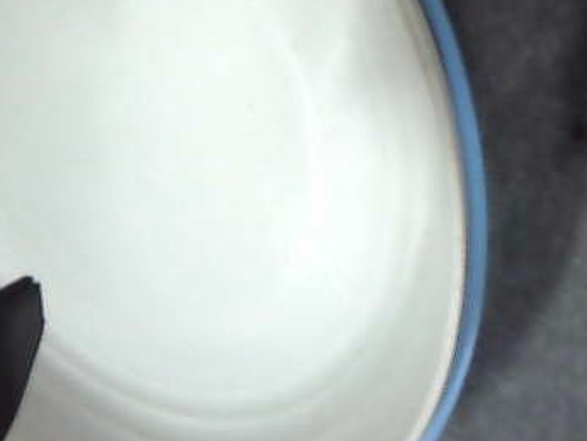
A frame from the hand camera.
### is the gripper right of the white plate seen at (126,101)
yes

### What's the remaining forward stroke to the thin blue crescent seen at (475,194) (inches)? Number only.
1.2

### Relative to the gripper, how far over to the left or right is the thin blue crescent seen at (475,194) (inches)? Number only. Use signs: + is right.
+1.1

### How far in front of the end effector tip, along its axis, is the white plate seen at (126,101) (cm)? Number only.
8.6

